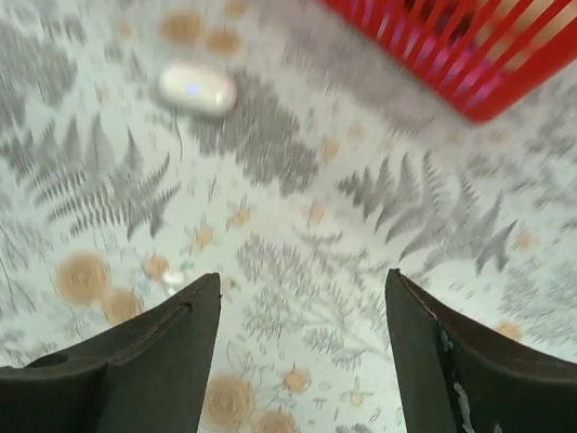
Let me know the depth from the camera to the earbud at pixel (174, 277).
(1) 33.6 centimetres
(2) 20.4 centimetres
1
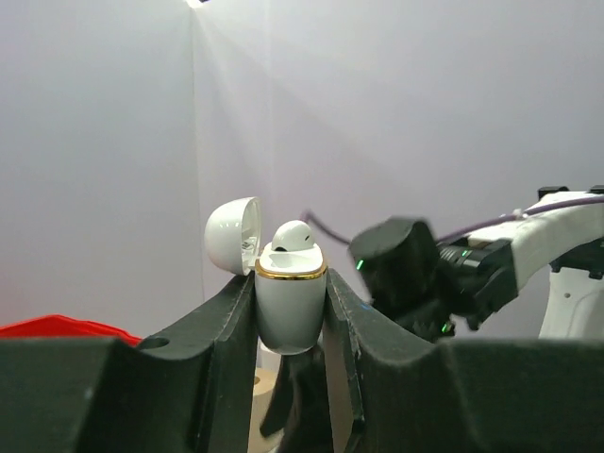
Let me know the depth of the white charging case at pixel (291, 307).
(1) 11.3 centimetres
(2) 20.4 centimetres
1
